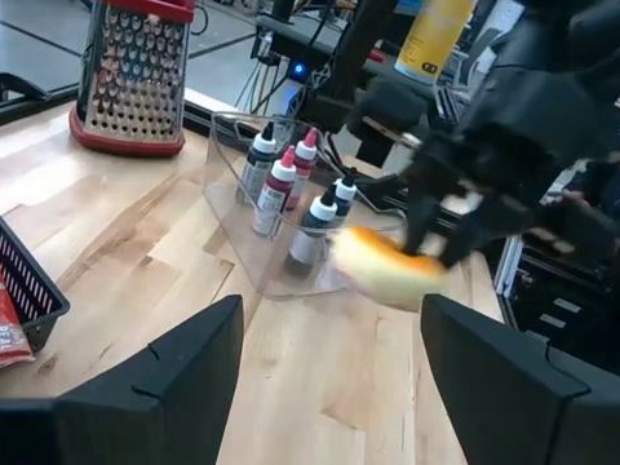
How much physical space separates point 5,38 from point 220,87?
148.1 centimetres

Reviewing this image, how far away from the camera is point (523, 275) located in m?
0.745

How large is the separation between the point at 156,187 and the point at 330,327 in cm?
28.9

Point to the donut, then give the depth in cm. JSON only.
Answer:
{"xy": [389, 264], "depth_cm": 24.7}

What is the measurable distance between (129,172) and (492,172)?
17.86 inches

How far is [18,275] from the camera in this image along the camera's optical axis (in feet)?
1.037

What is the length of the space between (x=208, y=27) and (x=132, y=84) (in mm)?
4252

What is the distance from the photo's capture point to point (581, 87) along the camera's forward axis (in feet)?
0.855

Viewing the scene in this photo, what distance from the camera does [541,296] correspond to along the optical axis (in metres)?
0.745

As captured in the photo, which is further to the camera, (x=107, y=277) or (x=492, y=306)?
(x=492, y=306)

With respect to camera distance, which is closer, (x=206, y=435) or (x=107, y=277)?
(x=206, y=435)

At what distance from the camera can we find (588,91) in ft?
0.851

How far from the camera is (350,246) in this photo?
0.828 ft

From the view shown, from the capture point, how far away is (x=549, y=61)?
27.3cm

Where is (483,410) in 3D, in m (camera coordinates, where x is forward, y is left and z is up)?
(0.080, -0.033, -0.034)

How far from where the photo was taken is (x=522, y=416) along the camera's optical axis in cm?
6.9

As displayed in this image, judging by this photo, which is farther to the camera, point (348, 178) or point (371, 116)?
point (348, 178)

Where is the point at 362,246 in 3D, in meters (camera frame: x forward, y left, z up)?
(0.251, -0.031, -0.008)
